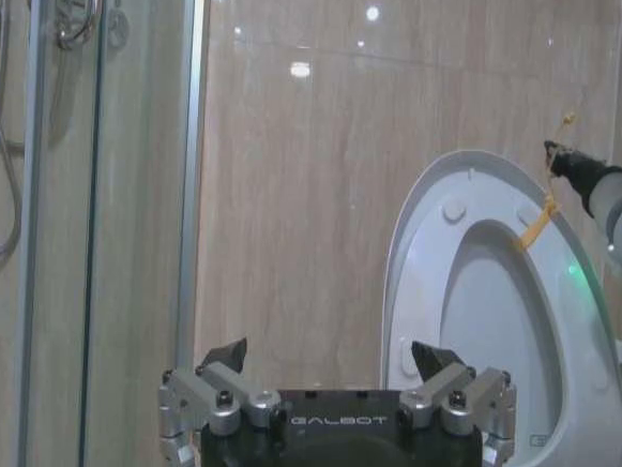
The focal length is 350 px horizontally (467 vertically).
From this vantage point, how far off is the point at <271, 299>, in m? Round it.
Roughly 0.83 metres from the viewpoint.
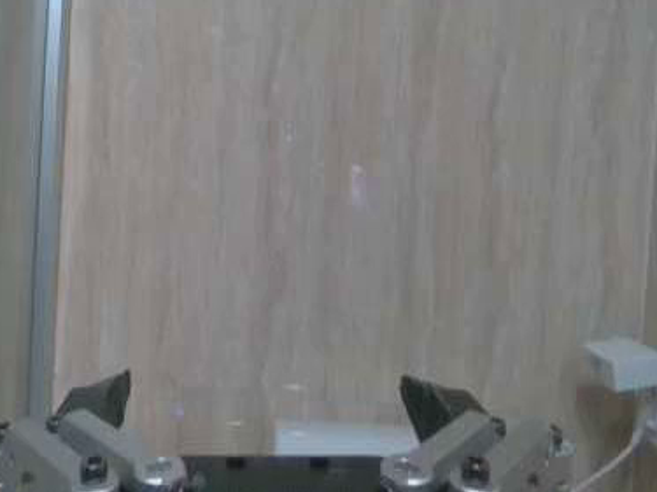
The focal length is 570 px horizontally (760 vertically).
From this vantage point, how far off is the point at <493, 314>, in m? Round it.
Roughly 1.06 metres from the viewpoint.
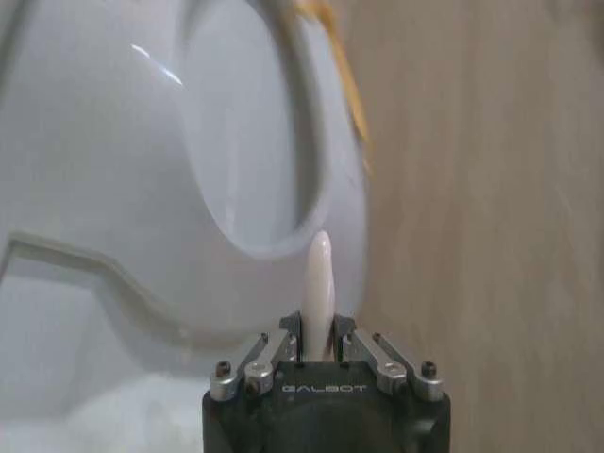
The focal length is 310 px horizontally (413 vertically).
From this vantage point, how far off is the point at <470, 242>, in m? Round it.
Roughly 0.62 metres from the viewpoint.
